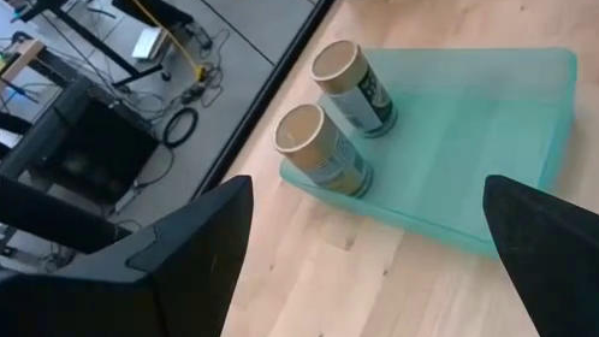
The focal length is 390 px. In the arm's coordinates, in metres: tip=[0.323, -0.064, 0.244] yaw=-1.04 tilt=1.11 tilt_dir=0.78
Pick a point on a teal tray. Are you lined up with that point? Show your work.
Teal tray: pixel (484, 148)
Going straight down, the gripper lands: below the image
Offset right in the image ≈ 0.030 m
Offset up in the image ≈ 0.180 m
Image right, in the arm's axes = (cos(yaw), sin(yaw)) = (cos(-1.04), sin(-1.04)) = (0.506, -0.862)
Image up, in the arm's axes = (-sin(yaw), cos(yaw)) = (0.862, 0.506)
Move = offset right × image right + offset up × image up = 0.030 × (0.506, -0.862) + 0.180 × (0.862, 0.506) = (0.170, 0.065) m
Goal = tip + move = (0.323, -0.064) + (0.170, 0.065) = (0.493, 0.001) m
Distance to move = √(0.170² + 0.065²) = 0.182 m
Lined up (within 0.02 m)? 0.182 ≥ 0.02, so no
